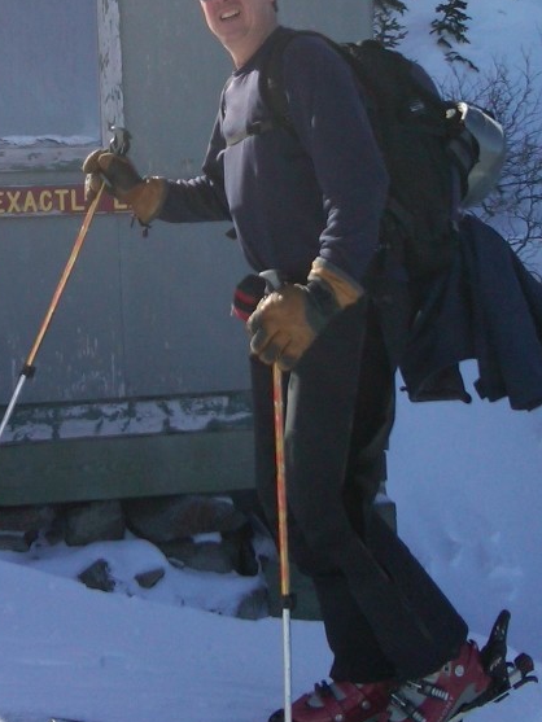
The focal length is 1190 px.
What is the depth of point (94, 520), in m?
5.562
